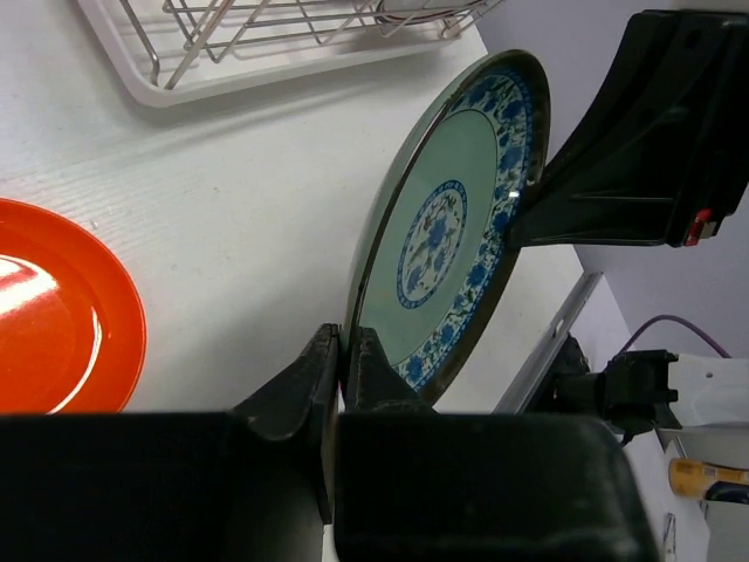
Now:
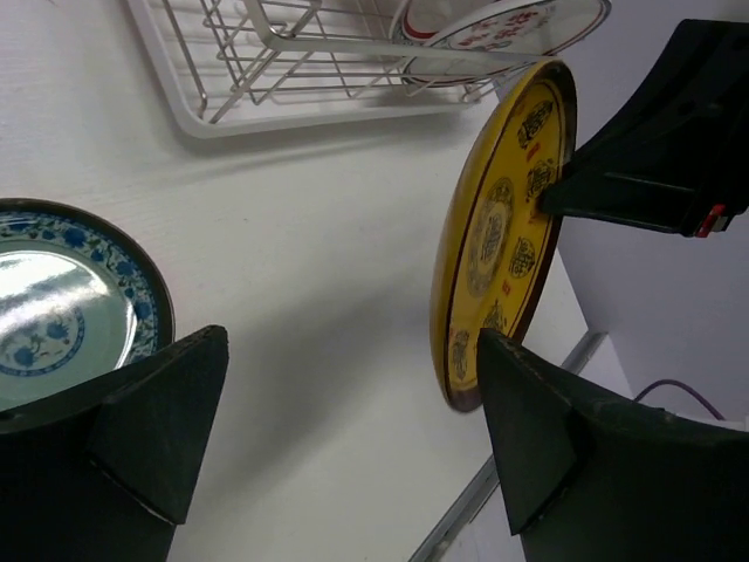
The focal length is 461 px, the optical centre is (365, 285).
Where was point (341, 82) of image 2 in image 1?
[308, 28]
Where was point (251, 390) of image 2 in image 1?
[243, 375]
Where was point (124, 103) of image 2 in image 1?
[63, 72]
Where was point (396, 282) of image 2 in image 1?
hidden
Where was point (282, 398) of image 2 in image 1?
hidden
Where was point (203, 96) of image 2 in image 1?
[153, 58]
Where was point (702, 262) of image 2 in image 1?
hidden
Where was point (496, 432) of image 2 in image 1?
on the gripper
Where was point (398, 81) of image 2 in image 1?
[371, 21]
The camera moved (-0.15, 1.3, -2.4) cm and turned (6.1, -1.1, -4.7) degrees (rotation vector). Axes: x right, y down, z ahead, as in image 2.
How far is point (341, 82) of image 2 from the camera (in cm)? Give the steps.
In image 1: (308, 28)
Lens distortion: small
Corrected for the turn = (308, 28) rotated by (-6.1, 1.1, 4.7) degrees = (338, 86)
Disparity in y = 86 - 82 = 4 px, too small to triangulate
Depth by eye ≈ 47.4 cm
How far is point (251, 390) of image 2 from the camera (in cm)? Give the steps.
In image 1: (243, 375)
Lens distortion: small
Corrected for the turn = (243, 375) rotated by (-6.1, 1.1, 4.7) degrees = (240, 416)
Disparity in y = 416 - 390 = 26 px
Pixels from centre = 416 - 285 = 131 px
Depth = (focal length · move down - pixels from centre · move ahead) / disparity = (461 · 1.3 - 131 · (-2.4)) / 26 = (599.3 - (-314.4)) / 26 = 913.7 / 26 = 35.1 cm
